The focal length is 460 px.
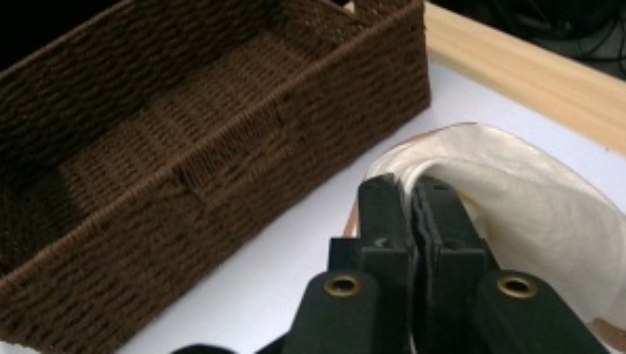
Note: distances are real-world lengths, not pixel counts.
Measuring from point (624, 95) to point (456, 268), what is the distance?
1.448 ft

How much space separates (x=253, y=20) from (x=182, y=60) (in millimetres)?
101

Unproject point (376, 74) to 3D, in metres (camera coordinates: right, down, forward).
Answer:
(0.053, -0.084, 0.375)

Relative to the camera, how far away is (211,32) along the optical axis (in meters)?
0.555

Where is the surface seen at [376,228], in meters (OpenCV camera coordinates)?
(0.012, 0.009, 0.084)

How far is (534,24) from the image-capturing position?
55.24 inches

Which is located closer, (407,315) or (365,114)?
(407,315)

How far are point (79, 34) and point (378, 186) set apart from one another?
467 millimetres

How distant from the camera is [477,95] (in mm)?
434

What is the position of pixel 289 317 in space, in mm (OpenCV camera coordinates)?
(-17, 108, 357)

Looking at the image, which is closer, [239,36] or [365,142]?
[365,142]

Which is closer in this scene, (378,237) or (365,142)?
(378,237)

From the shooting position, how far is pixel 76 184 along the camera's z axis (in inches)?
20.30

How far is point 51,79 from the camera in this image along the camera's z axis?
0.486 meters

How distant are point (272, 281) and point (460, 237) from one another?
0.317 metres

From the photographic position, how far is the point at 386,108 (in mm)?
407

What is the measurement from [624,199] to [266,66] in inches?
15.60

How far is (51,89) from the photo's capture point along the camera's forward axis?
1.614 feet

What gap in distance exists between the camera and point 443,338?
0.074m

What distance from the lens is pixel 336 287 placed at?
2.79 inches

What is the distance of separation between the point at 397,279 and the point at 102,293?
0.320 m

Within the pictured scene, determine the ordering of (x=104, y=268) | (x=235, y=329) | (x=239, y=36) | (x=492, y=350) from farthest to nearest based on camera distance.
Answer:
(x=239, y=36) > (x=235, y=329) > (x=104, y=268) > (x=492, y=350)

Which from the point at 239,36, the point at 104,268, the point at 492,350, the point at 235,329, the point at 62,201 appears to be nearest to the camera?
the point at 492,350
